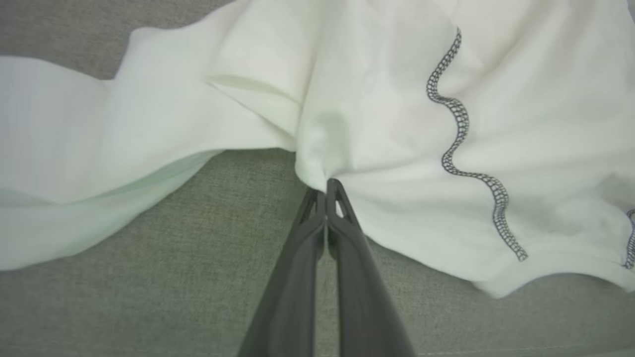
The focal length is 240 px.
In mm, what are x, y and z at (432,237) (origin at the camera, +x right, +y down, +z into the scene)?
(65, 38, 137)

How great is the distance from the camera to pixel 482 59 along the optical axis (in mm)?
146

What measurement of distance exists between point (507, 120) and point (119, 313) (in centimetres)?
22.8

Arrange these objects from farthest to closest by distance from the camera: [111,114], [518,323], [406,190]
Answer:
[518,323] > [406,190] > [111,114]

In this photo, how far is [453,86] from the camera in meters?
0.140

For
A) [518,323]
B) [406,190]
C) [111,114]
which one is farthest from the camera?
[518,323]

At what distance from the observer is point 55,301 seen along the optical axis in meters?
0.095

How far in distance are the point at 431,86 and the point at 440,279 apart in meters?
0.112

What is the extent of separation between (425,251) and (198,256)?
119 mm

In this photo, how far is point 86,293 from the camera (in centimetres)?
9.8

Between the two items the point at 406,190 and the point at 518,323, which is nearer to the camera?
the point at 406,190

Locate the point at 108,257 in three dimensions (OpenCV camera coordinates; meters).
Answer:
(-0.091, 0.038, 0.101)

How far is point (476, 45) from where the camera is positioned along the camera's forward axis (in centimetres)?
14.5

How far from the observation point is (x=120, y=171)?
9.8 cm

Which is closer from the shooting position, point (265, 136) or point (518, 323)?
point (265, 136)

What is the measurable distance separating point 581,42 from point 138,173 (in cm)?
27.3

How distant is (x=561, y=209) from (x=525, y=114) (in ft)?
0.217

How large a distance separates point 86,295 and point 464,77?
0.723ft

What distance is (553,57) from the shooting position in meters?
0.153

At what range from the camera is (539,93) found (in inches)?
5.91

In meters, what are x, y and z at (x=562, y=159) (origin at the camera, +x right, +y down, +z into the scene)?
(0.158, -0.007, 0.149)

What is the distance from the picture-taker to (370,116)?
0.403 feet

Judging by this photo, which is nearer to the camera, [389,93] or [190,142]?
[190,142]
